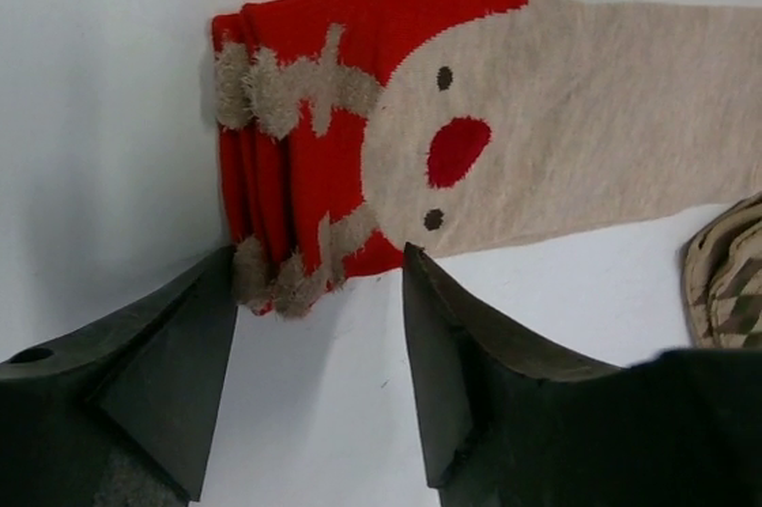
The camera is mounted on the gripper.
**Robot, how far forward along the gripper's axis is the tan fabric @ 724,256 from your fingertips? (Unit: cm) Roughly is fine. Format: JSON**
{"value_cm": 5}

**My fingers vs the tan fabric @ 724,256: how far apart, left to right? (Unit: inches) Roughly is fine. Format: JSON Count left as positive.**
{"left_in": -7}

